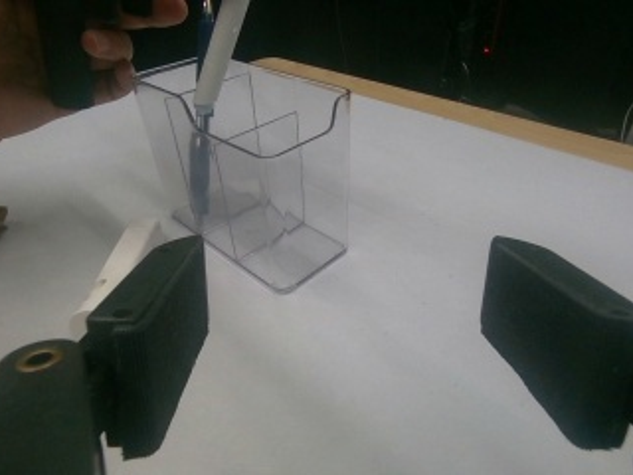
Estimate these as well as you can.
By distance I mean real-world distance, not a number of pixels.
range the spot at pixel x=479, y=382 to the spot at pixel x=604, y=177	0.235 meters
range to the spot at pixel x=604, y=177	0.341 meters
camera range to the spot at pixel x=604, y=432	0.068 meters
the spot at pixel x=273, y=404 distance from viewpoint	0.191 meters
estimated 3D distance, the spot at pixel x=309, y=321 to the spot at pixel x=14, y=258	0.206 meters
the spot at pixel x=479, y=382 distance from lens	0.198 meters
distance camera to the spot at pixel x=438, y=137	0.409 meters
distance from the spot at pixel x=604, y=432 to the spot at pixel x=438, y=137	0.369 meters
